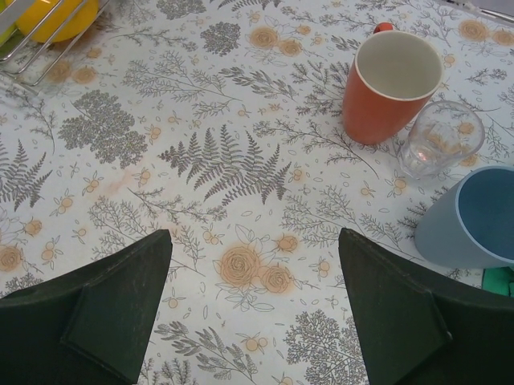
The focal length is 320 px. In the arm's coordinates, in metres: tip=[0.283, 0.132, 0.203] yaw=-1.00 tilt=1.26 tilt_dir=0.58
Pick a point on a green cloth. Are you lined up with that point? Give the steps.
Green cloth: at (499, 280)
Going straight down, the gripper lands at: (261, 284)
Error right in the picture ≈ 0.234 m
Error up in the picture ≈ 0.002 m
Picture right, in the arm's axes = (cos(yaw), sin(yaw)) = (cos(-1.00), sin(-1.00)) = (0.540, -0.841)
Picture up, in the arm's axes = (-sin(yaw), cos(yaw)) = (0.841, 0.540)
Move = error right × picture right + error up × picture up = 0.234 × (0.540, -0.841) + 0.002 × (0.841, 0.540) = (0.128, -0.196) m
Goal = tip + move = (0.283, 0.132) + (0.128, -0.196) = (0.411, -0.064) m
Distance to move = √(0.128² + (-0.196)²) = 0.234 m
Lined up (within 0.02 m)? 0.234 ≥ 0.02, so no
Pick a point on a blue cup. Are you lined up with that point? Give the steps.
Blue cup: at (464, 232)
Going straight down, the gripper lands at: (261, 284)
Error right in the picture ≈ 0.153 m
Error up in the picture ≈ 0.025 m
Picture right, in the arm's axes = (cos(yaw), sin(yaw)) = (cos(-1.00), sin(-1.00)) = (0.540, -0.841)
Picture up, in the arm's axes = (-sin(yaw), cos(yaw)) = (0.841, 0.540)
Move = error right × picture right + error up × picture up = 0.153 × (0.540, -0.841) + 0.025 × (0.841, 0.540) = (0.104, -0.115) m
Goal = tip + move = (0.283, 0.132) + (0.104, -0.115) = (0.387, 0.017) m
Distance to move = √(0.104² + (-0.115)²) = 0.155 m
Lined up (within 0.02 m)? 0.155 ≥ 0.02, so no
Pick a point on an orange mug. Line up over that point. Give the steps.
Orange mug: at (397, 71)
Going straight down, the gripper lands at: (261, 284)
Error right in the picture ≈ 0.142 m
Error up in the picture ≈ 0.204 m
Picture right, in the arm's axes = (cos(yaw), sin(yaw)) = (cos(-1.00), sin(-1.00)) = (0.540, -0.841)
Picture up, in the arm's axes = (-sin(yaw), cos(yaw)) = (0.841, 0.540)
Move = error right × picture right + error up × picture up = 0.142 × (0.540, -0.841) + 0.204 × (0.841, 0.540) = (0.248, -0.009) m
Goal = tip + move = (0.283, 0.132) + (0.248, -0.009) = (0.531, 0.123) m
Distance to move = √(0.248² + (-0.009)²) = 0.248 m
Lined up already (within 0.02 m)? 0.248 ≥ 0.02, so no
